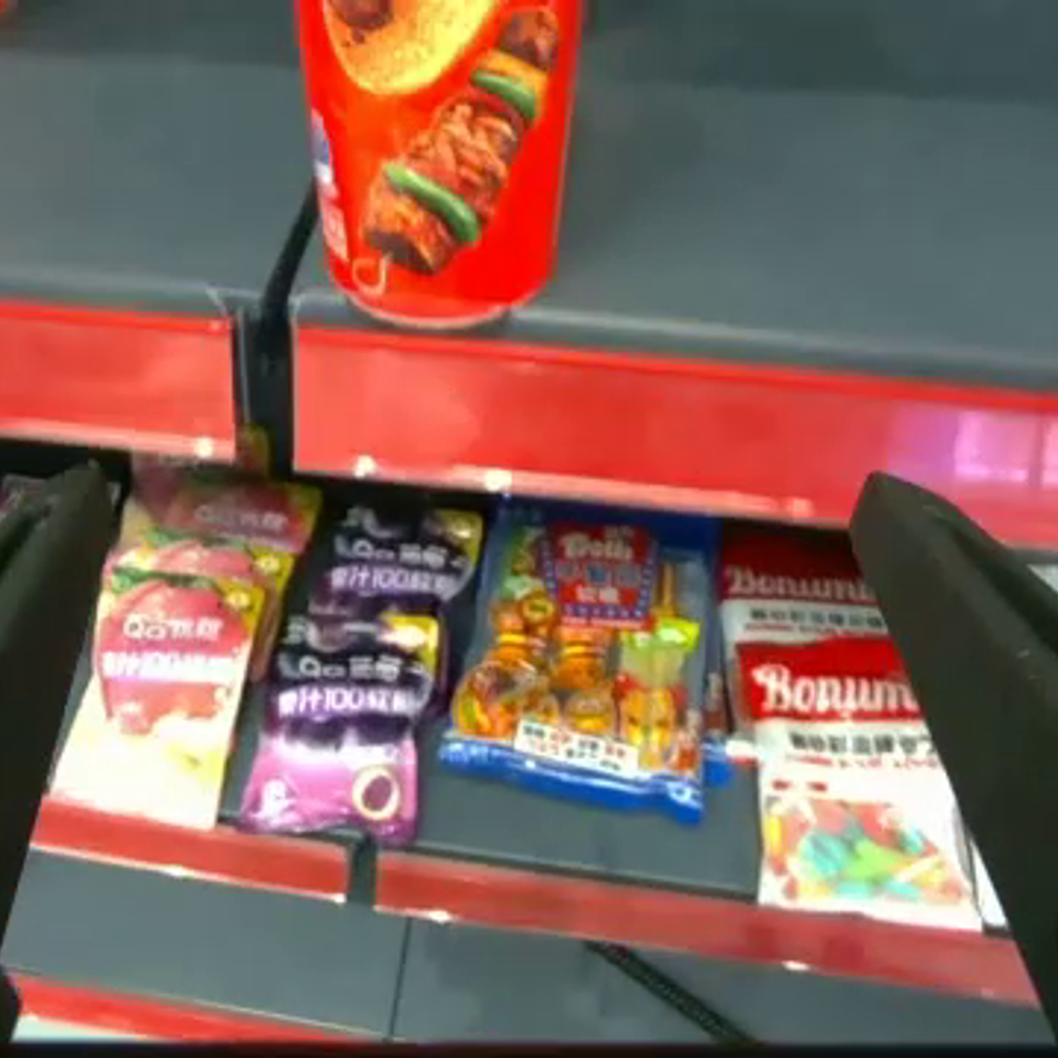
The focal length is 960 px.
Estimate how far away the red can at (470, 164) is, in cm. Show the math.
Real size ~ 5.9 cm
Edges: (321, 164), (562, 164)
Size in pixels = 562 - 321 = 241 px
Distance from the camera = focal length * real size / size in pixels = 960 * 5.9 / 241 = 23.5 cm
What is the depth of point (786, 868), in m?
0.566
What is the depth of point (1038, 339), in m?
0.246
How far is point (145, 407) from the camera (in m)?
0.286
